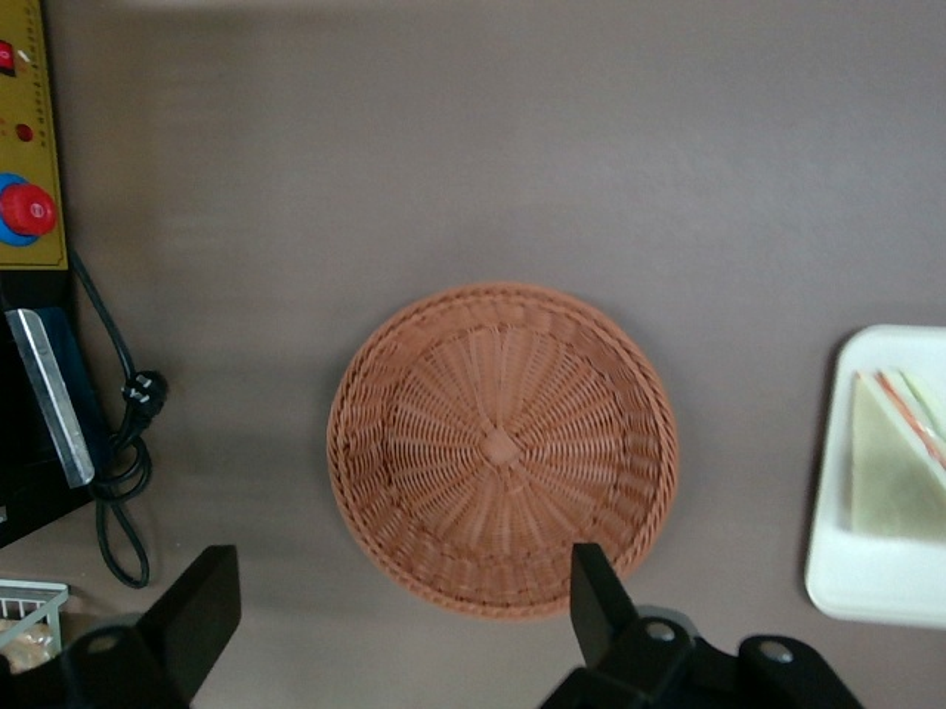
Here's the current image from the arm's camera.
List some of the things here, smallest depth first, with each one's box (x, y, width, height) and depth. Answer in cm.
- sandwich: [851, 369, 95, 172], 48.9 cm
- white rectangular plate: [806, 325, 140, 303], 51.5 cm
- round brown wicker basket: [328, 284, 349, 335], 51.5 cm
- black power cord: [69, 248, 100, 341], 53.0 cm

